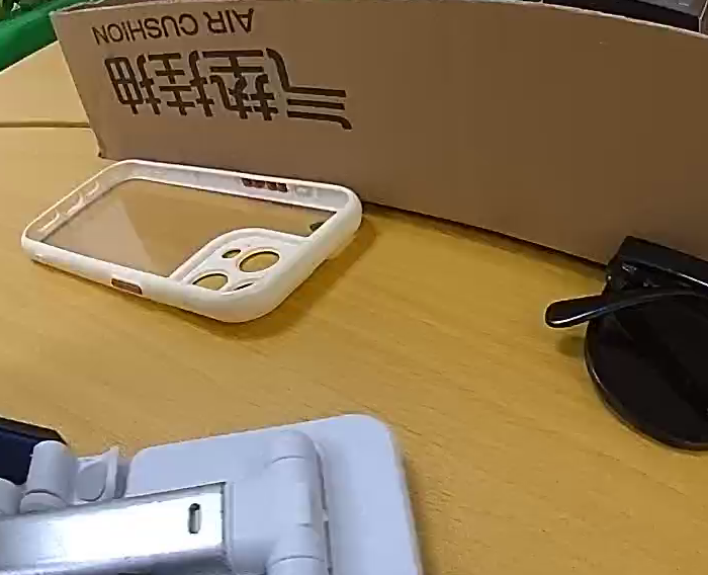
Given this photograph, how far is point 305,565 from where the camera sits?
0.340 feet

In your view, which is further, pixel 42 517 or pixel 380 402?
pixel 380 402

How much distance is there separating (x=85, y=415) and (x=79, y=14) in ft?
0.603

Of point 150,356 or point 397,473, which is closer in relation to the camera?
point 397,473

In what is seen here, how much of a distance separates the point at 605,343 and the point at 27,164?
342 millimetres

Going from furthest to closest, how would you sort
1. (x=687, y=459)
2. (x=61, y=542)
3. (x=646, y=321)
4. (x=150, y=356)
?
(x=150, y=356) > (x=646, y=321) > (x=687, y=459) > (x=61, y=542)

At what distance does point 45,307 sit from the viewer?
8.57 inches

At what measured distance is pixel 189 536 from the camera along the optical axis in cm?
10.9

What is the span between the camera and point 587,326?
0.569 feet

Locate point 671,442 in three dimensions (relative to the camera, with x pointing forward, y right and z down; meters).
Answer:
(0.137, 0.080, 0.034)

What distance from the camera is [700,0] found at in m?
0.328

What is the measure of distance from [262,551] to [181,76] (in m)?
0.195

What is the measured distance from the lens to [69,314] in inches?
8.28

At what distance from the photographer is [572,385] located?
15.7 cm

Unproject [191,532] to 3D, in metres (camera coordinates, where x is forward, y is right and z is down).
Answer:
(0.110, -0.031, 0.047)

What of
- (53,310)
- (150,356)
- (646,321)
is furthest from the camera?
(53,310)

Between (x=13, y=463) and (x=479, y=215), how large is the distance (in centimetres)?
16.0

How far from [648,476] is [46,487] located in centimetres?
14.6

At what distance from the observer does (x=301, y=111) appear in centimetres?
21.7

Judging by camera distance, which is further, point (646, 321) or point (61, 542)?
point (646, 321)

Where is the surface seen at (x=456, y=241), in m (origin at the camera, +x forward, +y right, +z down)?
(0.211, 0.035, -0.016)

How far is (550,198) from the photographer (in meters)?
0.184

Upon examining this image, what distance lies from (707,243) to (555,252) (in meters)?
0.055
